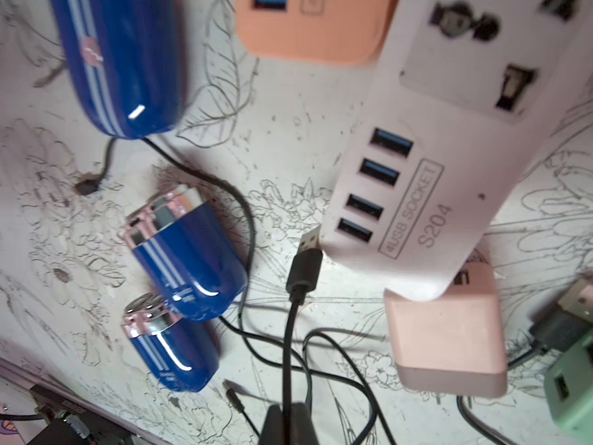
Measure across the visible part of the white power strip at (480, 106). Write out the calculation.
Physical span ≈ 5.3 cm
Edge pixels: (386, 40), (542, 150)
Span in pixels = √((542 - 386)² + (150 - 40)²) = 191 px
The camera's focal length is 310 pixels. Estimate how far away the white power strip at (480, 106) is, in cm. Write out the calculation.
Depth = focal length · physical span / span in pixels = 310 · 5.3 / 191 = 8.6 cm
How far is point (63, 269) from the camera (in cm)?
28.6
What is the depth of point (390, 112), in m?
0.096
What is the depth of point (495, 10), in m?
0.077
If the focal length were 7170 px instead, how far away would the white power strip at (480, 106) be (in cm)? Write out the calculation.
Depth = focal length · physical span / span in pixels = 7170 · 5.3 / 191 = 199.0 cm
